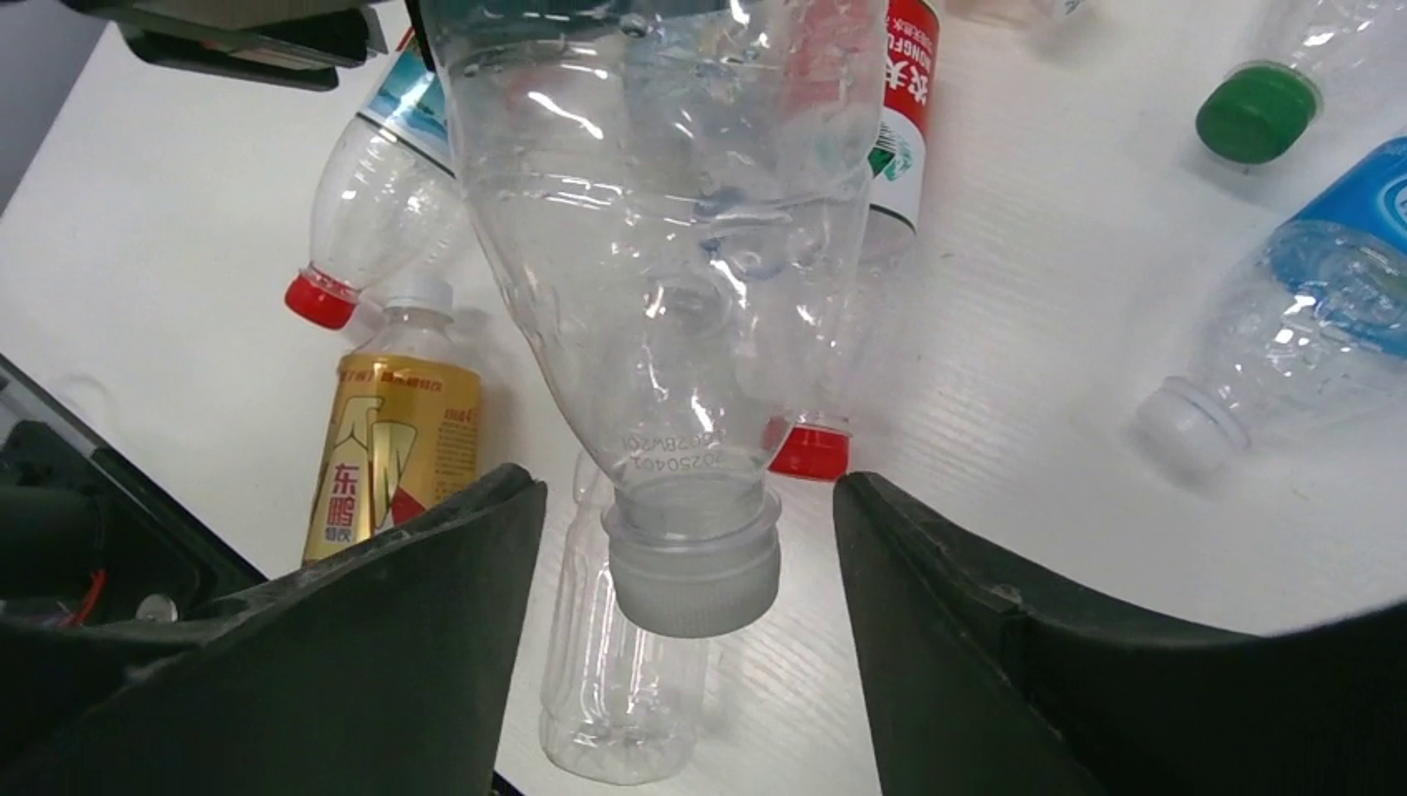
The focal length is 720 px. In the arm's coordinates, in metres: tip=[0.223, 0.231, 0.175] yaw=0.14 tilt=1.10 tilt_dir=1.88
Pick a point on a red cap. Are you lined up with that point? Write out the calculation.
Red cap: at (813, 456)
Going straight down, the gripper lands at: (686, 483)
Error right in the picture ≈ 0.007 m
Error up in the picture ≈ 0.019 m
Picture right, in the arm's axes = (cos(yaw), sin(yaw)) = (cos(0.14), sin(0.14)) = (0.990, 0.140)
Picture up, in the arm's axes = (-sin(yaw), cos(yaw)) = (-0.140, 0.990)
Move = error right * picture right + error up * picture up = 0.007 * (0.990, 0.140) + 0.019 * (-0.140, 0.990) = (0.004, 0.020) m
Goal = tip + move = (0.223, 0.231) + (0.004, 0.020) = (0.227, 0.251) m
Distance to move = sqrt(0.004^2 + 0.020^2) = 0.02040 m
Lined up (within 0.02 m)? 0.02040 >= 0.02, so no
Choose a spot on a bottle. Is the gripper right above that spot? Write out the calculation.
Bottle: at (402, 427)
Going straight down, the gripper lands at: (686, 483)
Error right in the picture ≈ -0.168 m
Error up in the picture ≈ 0.036 m
Picture right, in the arm's axes = (cos(yaw), sin(yaw)) = (cos(0.14), sin(0.14)) = (0.990, 0.140)
Picture up, in the arm's axes = (-sin(yaw), cos(yaw)) = (-0.140, 0.990)
Move = error right * picture right + error up * picture up = -0.168 * (0.990, 0.140) + 0.036 * (-0.140, 0.990) = (-0.171, 0.012) m
Goal = tip + move = (0.223, 0.231) + (-0.171, 0.012) = (0.052, 0.243) m
Distance to move = sqrt((-0.171)^2 + 0.012^2) = 0.171 m
Lined up (within 0.02 m)? 0.171 >= 0.02, so no
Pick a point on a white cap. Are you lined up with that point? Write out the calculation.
White cap: at (1193, 431)
Going straight down, the gripper lands at: (686, 483)
Error right in the picture ≈ 0.134 m
Error up in the picture ≈ 0.024 m
Picture right, in the arm's axes = (cos(yaw), sin(yaw)) = (cos(0.14), sin(0.14)) = (0.990, 0.140)
Picture up, in the arm's axes = (-sin(yaw), cos(yaw)) = (-0.140, 0.990)
Move = error right * picture right + error up * picture up = 0.134 * (0.990, 0.140) + 0.024 * (-0.140, 0.990) = (0.129, 0.043) m
Goal = tip + move = (0.223, 0.231) + (0.129, 0.043) = (0.352, 0.274) m
Distance to move = sqrt(0.129^2 + 0.043^2) = 0.136 m
Lined up (within 0.02 m)? 0.136 >= 0.02, so no
